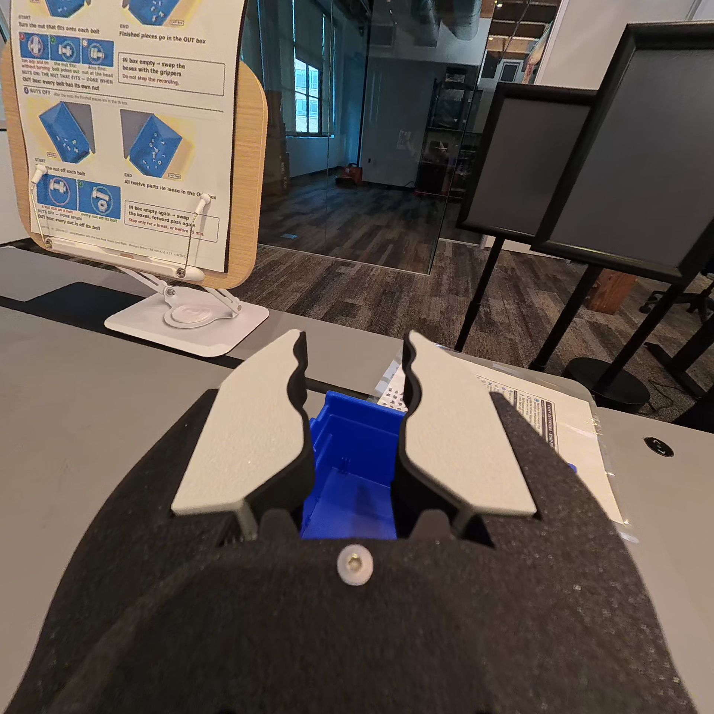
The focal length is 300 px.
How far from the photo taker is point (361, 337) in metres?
0.534

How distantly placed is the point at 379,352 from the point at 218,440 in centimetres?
43.6

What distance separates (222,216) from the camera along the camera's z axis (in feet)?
1.133

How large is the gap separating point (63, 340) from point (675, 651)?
766mm

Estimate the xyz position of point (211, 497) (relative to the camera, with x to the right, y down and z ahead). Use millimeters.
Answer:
(-30, 29, 62)

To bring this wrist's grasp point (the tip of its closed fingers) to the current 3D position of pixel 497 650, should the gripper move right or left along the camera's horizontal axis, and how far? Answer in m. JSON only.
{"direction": "right", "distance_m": 0.020}

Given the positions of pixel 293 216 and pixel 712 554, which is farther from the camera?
pixel 293 216

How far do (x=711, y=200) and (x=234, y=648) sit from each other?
734mm

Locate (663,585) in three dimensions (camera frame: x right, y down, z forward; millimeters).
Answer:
(277, 207, 271)

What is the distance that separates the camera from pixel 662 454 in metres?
0.428

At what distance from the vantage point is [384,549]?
5.1 cm

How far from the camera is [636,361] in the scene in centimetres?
189.2

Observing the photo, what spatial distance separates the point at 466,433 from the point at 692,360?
8.217 ft

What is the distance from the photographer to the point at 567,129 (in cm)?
65.5

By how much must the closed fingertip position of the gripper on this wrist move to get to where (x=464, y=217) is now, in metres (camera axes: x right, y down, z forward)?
(0.298, -0.377, 0.686)

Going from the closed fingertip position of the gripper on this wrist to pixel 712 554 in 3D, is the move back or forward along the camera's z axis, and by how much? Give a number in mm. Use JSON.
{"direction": "forward", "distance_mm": 180}

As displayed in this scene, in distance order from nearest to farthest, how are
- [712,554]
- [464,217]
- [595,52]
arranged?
[712,554] < [464,217] < [595,52]

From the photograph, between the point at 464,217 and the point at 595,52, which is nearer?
the point at 464,217

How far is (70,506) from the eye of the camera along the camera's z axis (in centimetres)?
27.2

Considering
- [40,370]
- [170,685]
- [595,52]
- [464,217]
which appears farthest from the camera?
[595,52]

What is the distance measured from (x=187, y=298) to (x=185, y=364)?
196mm

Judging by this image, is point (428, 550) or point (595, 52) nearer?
point (428, 550)

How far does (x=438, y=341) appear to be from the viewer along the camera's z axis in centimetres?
185.5

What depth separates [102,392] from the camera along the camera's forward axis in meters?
0.377

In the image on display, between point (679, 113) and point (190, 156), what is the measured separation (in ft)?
2.180

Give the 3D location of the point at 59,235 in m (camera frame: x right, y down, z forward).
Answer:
(-0.388, -0.158, 0.390)

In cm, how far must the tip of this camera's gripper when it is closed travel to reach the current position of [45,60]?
51.7
